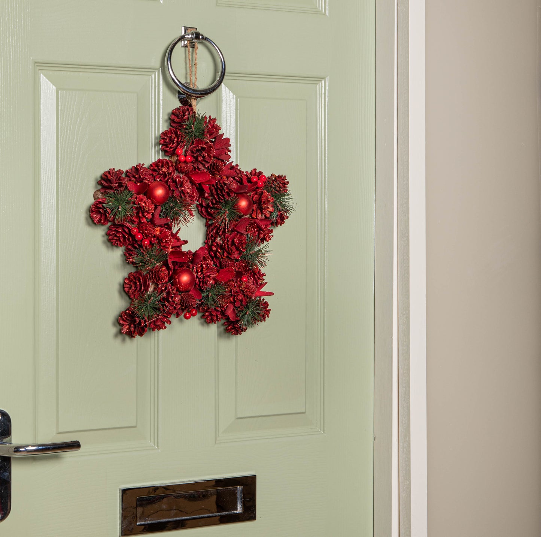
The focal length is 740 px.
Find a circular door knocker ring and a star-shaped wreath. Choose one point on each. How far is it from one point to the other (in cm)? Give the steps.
Circular door knocker ring: at (185, 87), depth: about 120.7 cm
Star-shaped wreath: at (175, 206), depth: about 119.2 cm
Gap across the image: about 19.8 cm
Depth gap = 120.7 - 119.2 = 1.5 cm
Total distance = sqrt(gap across the image^2 + depth gap^2) = sqrt(19.8^2 + 1.5^2) = 19.9 cm
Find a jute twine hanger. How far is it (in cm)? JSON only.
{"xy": [193, 72], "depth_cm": 123.0}
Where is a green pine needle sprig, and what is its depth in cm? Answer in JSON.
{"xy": [148, 257], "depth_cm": 117.3}
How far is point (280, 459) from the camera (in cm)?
128.3
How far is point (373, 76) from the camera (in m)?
1.31
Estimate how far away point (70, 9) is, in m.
1.18
